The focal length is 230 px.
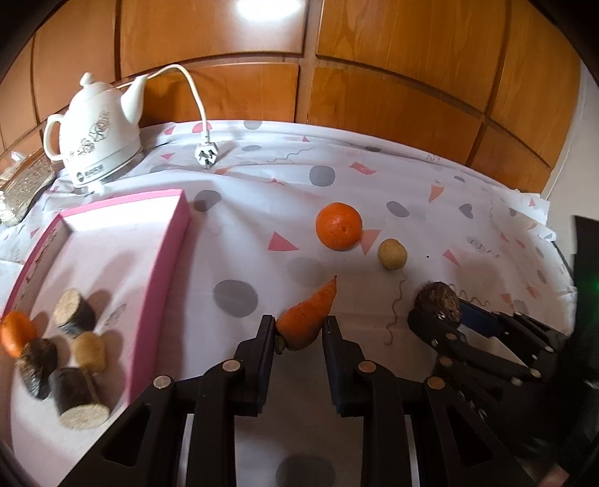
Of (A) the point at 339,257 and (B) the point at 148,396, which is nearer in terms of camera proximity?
(B) the point at 148,396

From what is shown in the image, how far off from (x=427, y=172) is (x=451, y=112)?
0.15 meters

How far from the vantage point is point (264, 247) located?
0.18 metres

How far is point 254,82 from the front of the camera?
30.0 cm

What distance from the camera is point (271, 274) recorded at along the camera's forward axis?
166 millimetres

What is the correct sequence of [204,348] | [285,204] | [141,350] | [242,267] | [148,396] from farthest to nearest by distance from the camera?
[285,204] → [242,267] → [204,348] → [141,350] → [148,396]

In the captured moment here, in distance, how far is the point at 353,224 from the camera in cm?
17.7

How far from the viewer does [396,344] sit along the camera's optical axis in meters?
0.14

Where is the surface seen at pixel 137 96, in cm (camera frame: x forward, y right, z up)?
(21.5, -24.1, 24.8)

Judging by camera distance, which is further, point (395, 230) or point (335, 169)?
point (335, 169)

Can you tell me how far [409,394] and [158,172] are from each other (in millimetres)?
310

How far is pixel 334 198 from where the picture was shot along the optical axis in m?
0.25

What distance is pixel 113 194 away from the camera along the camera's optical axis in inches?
8.59

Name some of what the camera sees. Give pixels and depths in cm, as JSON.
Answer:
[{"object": "pink tray", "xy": [165, 285], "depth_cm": 13.4}, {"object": "carrot", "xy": [307, 318], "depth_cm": 11.4}, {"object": "small tan fruit", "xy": [391, 255], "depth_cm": 18.1}]

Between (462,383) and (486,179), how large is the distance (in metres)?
0.54

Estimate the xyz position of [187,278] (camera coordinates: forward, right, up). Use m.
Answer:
(0.152, -0.079, -0.012)

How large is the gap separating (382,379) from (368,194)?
236mm

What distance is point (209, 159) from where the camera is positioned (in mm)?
276
